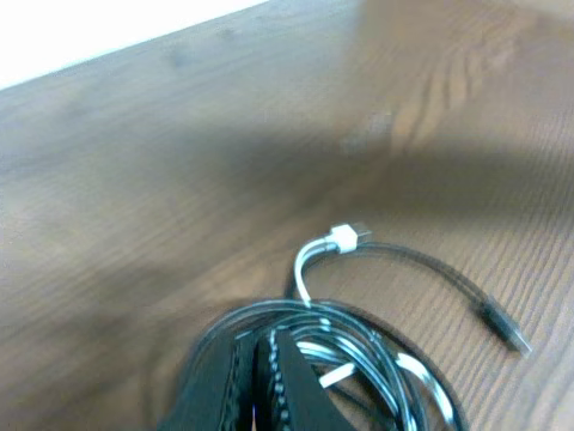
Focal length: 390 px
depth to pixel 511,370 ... 226 mm.
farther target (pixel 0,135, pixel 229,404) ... Pixel 0,135.
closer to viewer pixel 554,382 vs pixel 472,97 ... Pixel 554,382.
